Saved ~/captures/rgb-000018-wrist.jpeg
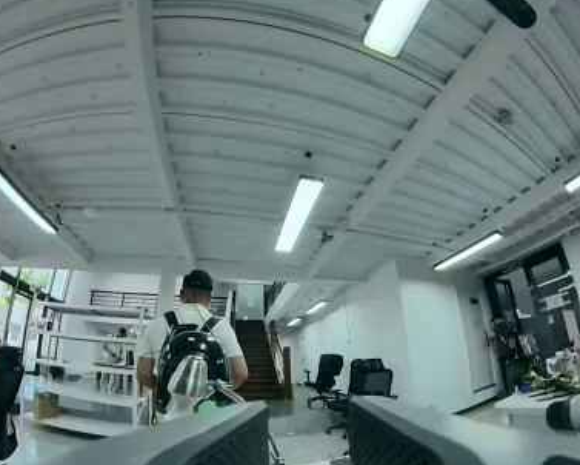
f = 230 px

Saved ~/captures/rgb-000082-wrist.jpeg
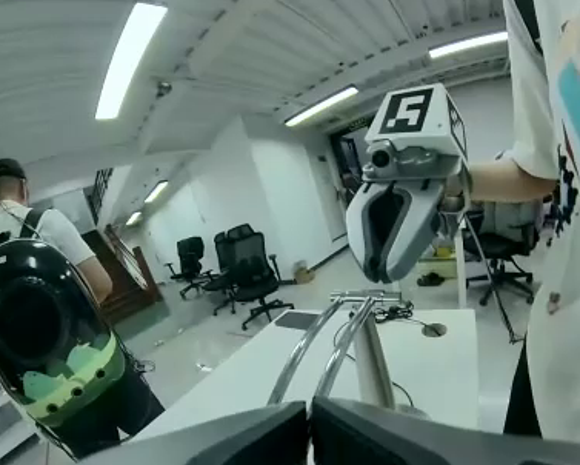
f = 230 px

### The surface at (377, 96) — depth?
The camera is separated from the surface at (377, 96) by 13.5 ft.

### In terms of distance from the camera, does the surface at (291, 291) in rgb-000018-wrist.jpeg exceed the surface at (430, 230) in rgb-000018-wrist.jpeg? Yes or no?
yes

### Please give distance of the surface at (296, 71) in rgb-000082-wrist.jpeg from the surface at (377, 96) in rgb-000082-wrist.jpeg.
The direct distance between the surface at (296, 71) in rgb-000082-wrist.jpeg and the surface at (377, 96) in rgb-000082-wrist.jpeg works out to 6.5 ft.

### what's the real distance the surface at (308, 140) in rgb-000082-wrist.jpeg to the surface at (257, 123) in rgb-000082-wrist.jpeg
Going straight from the surface at (308, 140) in rgb-000082-wrist.jpeg to the surface at (257, 123) in rgb-000082-wrist.jpeg covers 4.5 ft.

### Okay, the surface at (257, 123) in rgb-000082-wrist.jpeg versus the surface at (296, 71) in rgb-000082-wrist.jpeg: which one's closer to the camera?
For the surface at (257, 123) in rgb-000082-wrist.jpeg versus the surface at (296, 71) in rgb-000082-wrist.jpeg, closer to the camera is the surface at (296, 71) in rgb-000082-wrist.jpeg.

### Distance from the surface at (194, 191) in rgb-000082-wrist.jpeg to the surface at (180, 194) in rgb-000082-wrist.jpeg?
The 3D distance between the surface at (180, 194) in rgb-000082-wrist.jpeg and the surface at (194, 191) in rgb-000082-wrist.jpeg comes to 1.7 ft.

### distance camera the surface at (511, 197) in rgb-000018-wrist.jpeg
Relative to the camera, the surface at (511, 197) in rgb-000018-wrist.jpeg sits at a depth of 8.1 ft.

